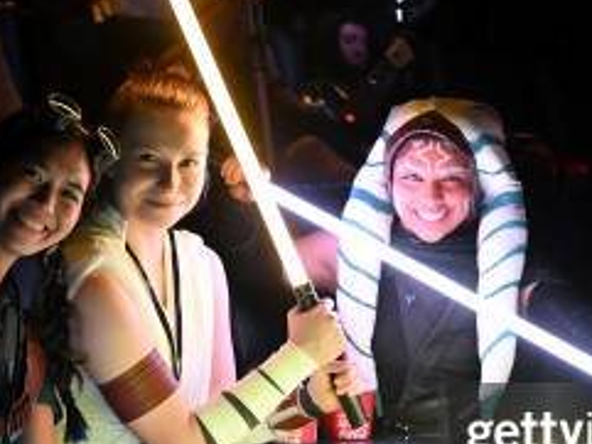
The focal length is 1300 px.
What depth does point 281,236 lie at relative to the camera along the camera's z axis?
3120 mm

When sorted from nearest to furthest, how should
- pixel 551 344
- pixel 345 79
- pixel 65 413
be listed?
1. pixel 65 413
2. pixel 551 344
3. pixel 345 79

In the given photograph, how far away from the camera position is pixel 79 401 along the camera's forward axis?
9.78 ft

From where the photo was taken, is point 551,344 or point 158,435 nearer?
point 158,435

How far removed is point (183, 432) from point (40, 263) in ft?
1.67

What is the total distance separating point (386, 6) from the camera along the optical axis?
510cm

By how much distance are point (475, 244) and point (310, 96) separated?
100cm

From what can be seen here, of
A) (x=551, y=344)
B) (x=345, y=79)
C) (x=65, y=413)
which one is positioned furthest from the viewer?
(x=345, y=79)

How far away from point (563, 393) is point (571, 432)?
11 centimetres

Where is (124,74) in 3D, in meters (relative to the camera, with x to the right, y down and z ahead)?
(-0.47, -0.41, 3.61)

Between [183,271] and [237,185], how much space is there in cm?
35

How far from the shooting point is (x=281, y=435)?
11.1ft

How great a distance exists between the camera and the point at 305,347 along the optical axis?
3199 mm

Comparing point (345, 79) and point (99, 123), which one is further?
point (345, 79)

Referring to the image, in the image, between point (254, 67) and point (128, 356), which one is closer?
point (128, 356)

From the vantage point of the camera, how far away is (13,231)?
278 centimetres

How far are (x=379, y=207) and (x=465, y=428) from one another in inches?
26.1

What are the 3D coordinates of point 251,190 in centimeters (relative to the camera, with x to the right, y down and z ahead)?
(-11, -8, 326)

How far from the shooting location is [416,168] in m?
3.60

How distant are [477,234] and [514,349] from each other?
34 centimetres

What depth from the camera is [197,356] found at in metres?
3.16

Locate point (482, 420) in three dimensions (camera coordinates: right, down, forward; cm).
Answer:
(52, 56, 360)

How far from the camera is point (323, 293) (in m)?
3.67
